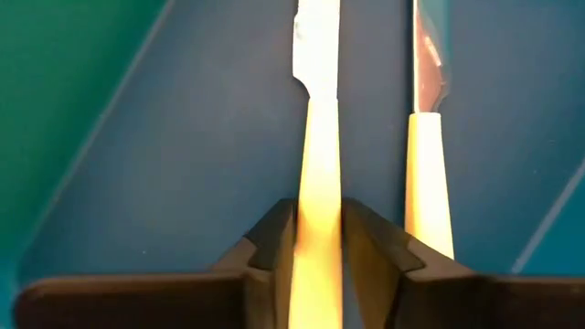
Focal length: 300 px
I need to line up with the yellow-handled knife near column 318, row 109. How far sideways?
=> 0.2 centimetres to the left
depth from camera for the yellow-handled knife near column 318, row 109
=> roughly 10.4 centimetres
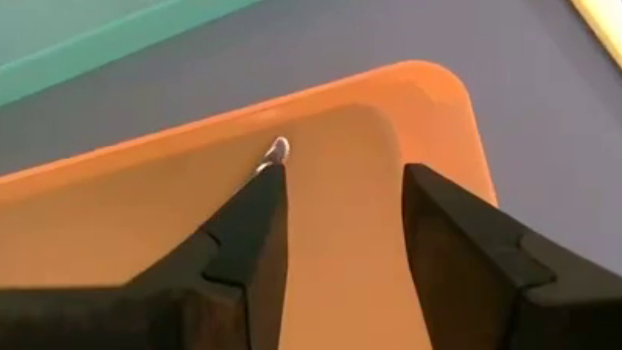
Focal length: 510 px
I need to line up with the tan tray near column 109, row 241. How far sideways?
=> 8.7 centimetres to the left
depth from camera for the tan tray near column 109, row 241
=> roughly 21.2 centimetres
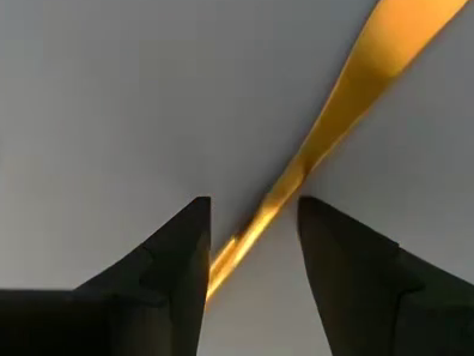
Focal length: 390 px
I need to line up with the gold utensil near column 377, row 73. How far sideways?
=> 2.7 centimetres to the right
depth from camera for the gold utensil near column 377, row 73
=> roughly 9.1 centimetres
